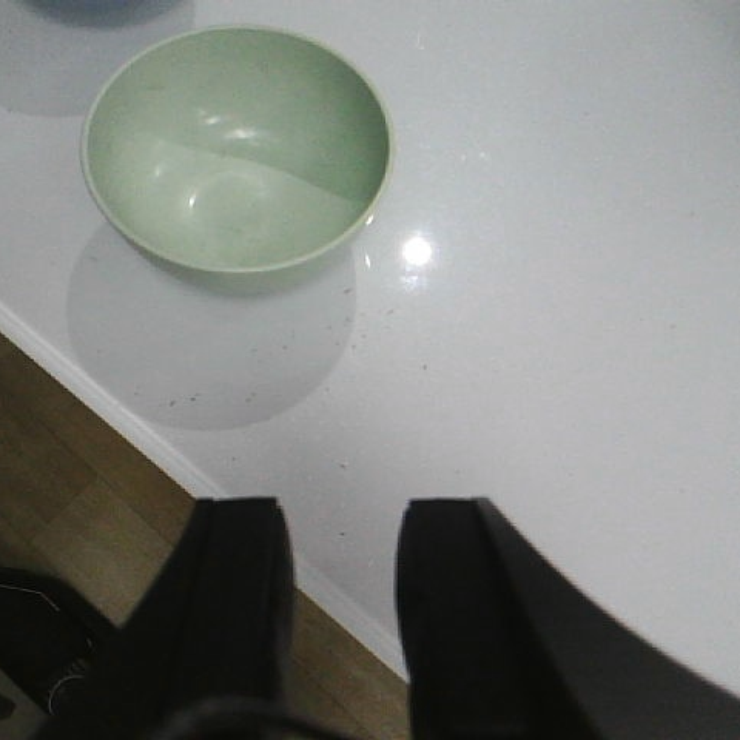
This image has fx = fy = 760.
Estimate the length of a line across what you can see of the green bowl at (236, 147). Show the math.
Real size ≈ 12.9 cm
Edge pixels: (82, 152), (389, 152)
Apparent size = 389 - 82 = 307 px
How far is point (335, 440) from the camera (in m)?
0.34
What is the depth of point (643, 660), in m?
0.07
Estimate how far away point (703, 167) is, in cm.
41.4
